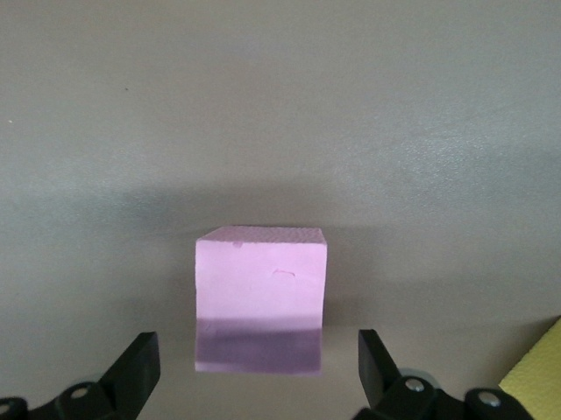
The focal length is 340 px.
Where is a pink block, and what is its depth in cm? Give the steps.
Pixel: (260, 289)
Opposite edges: (195, 298), (323, 301)
Size in the image = √((323 - 195)² + (301 - 298)²) = 128 px
Physical size ≈ 5.9 cm
Depth = focal length × physical size / size in the image = 340 × 5.9 / 128 = 15.7 cm
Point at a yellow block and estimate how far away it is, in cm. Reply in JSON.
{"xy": [535, 376], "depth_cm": 19.2}
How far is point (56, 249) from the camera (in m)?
0.221
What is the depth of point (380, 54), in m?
0.200
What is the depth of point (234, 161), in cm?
21.0
